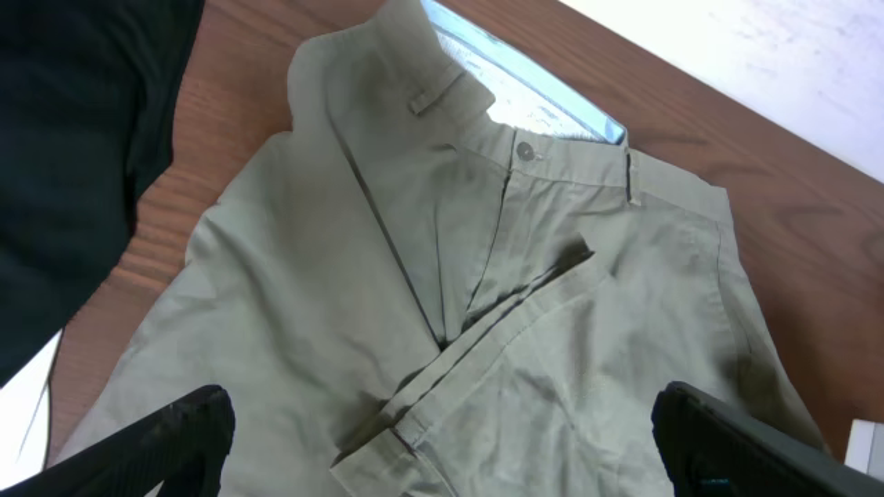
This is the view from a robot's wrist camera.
> How far ahead of the fingertips is the khaki cloth at (462, 278), measured along the gripper's pointing direction?
21.1 centimetres
> How much farther forward along the gripper's pointing direction is the button at (522, 149) than the fingertips?
28.3 centimetres
> lateral delta fingertips to the button at (522, 149)
6.0 centimetres right
> Should the hand be moved left or right to match up with the khaki cloth at (462, 278)?
Right
